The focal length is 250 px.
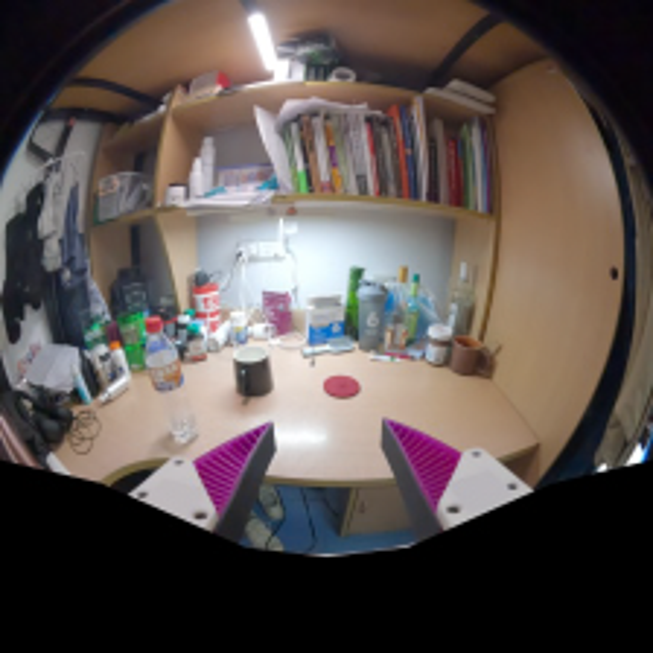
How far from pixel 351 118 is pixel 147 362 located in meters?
0.761

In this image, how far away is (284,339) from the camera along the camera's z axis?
89.9 cm

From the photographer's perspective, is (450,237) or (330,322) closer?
(330,322)

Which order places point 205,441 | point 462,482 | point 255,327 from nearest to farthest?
1. point 462,482
2. point 205,441
3. point 255,327

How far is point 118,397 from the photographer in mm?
490

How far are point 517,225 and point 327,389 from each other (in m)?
0.697

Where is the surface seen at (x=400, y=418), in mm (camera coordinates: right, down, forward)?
(166, 213, 539)

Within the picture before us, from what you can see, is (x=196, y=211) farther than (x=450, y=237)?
No

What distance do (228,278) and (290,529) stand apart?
1244mm

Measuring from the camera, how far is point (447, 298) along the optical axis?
3.527 ft

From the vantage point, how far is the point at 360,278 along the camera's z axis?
84.9 cm

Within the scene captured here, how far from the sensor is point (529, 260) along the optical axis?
1.615 ft

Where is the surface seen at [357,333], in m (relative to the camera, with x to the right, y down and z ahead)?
(0.105, 0.032, 0.917)

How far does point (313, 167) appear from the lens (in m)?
0.588

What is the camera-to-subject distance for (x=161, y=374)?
0.363 metres

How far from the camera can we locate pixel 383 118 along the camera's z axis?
51.8 cm

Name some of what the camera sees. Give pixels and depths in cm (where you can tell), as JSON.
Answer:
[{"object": "dark cup", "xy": [255, 371], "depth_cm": 57.1}, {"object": "pale desktop", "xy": [316, 424], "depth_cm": 51.9}, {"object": "strip light", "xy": [263, 42]}, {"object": "clear glass", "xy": [164, 371]}]

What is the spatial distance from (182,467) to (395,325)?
2.598 ft
